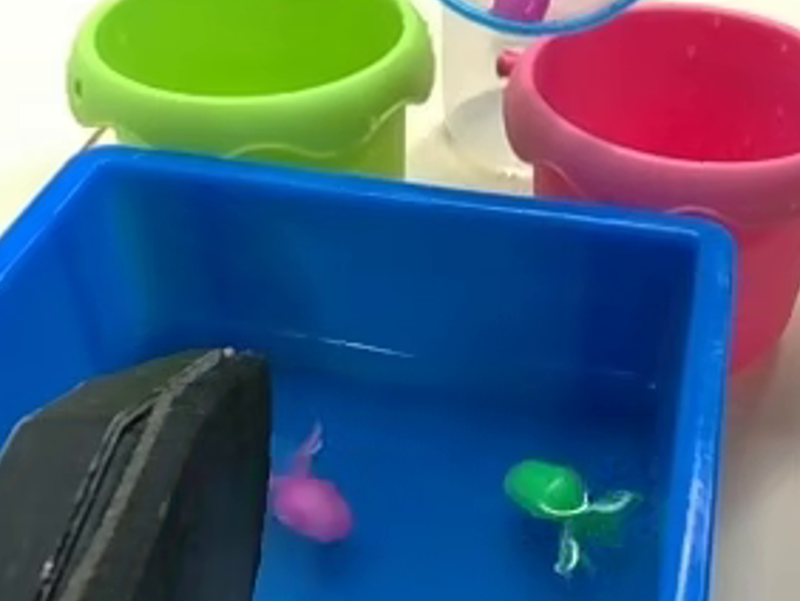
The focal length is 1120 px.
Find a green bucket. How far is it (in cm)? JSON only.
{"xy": [259, 58], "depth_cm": 41.1}
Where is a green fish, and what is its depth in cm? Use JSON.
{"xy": [543, 489], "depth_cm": 31.1}
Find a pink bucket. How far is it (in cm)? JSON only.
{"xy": [696, 111], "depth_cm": 39.0}
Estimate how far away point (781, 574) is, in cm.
30.7
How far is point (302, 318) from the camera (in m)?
0.341
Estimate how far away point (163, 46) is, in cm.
39.9
